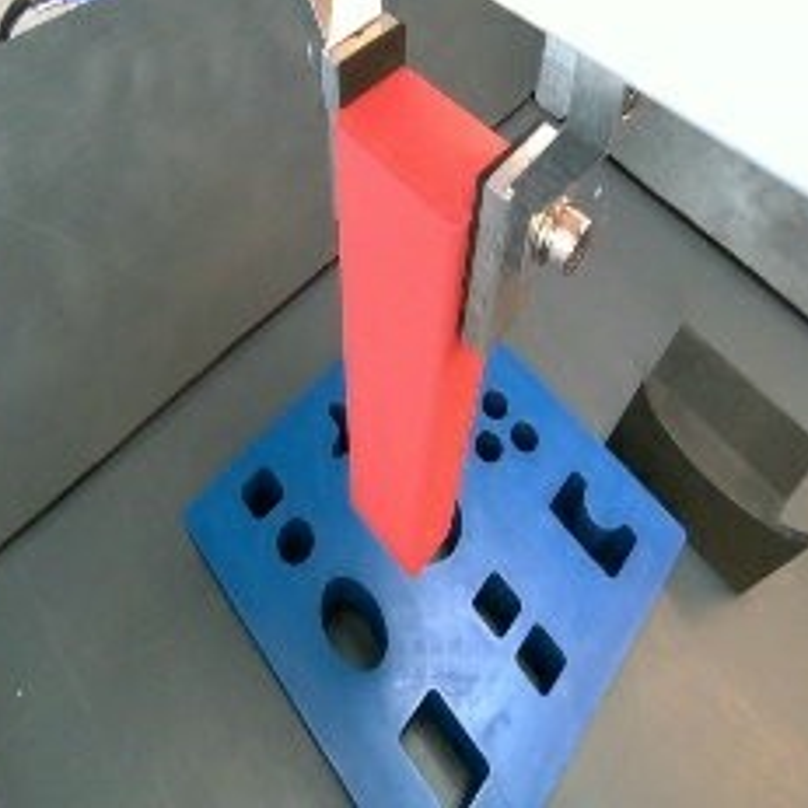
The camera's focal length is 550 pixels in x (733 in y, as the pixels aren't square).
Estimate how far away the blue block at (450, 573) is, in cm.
31.2
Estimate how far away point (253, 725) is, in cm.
33.2
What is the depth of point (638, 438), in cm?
39.3
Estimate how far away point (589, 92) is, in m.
0.104
